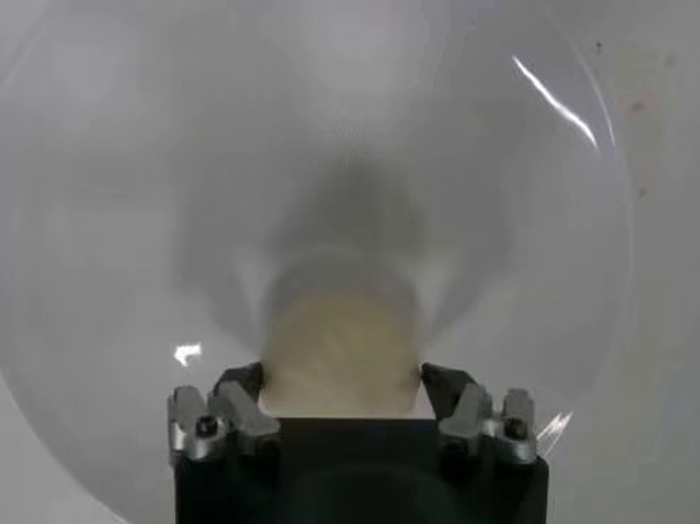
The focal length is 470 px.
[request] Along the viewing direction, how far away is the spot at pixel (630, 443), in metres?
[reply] Looks like 0.281 m.
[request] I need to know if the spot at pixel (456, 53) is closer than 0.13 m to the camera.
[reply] No.
